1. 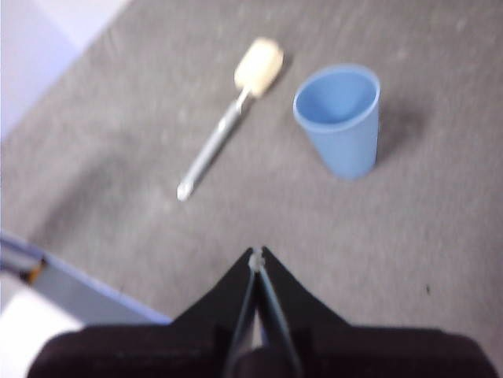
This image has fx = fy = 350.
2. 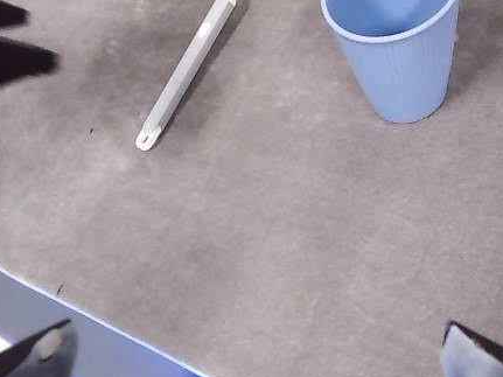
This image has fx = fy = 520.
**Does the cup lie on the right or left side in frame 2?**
right

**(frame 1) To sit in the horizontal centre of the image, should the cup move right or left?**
left

